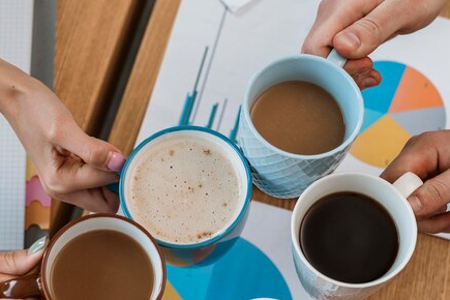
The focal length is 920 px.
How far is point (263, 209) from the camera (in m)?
0.741
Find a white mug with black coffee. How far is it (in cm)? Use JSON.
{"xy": [353, 235], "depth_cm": 66.3}
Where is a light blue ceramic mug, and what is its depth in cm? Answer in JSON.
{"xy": [292, 165], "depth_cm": 61.6}
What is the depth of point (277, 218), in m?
0.740
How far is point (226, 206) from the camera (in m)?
0.667
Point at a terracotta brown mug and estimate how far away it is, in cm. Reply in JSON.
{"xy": [51, 255], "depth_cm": 60.1}
